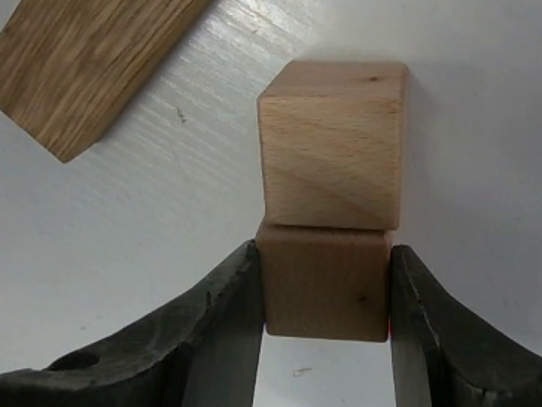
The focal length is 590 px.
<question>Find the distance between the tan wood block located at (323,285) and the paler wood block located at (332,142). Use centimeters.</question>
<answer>3</answer>
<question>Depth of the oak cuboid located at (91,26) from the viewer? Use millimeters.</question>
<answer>131</answer>
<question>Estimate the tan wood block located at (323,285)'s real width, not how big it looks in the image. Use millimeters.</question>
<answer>28</answer>
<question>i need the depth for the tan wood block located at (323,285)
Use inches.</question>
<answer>5</answer>
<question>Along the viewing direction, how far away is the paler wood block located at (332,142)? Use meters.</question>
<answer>0.12</answer>
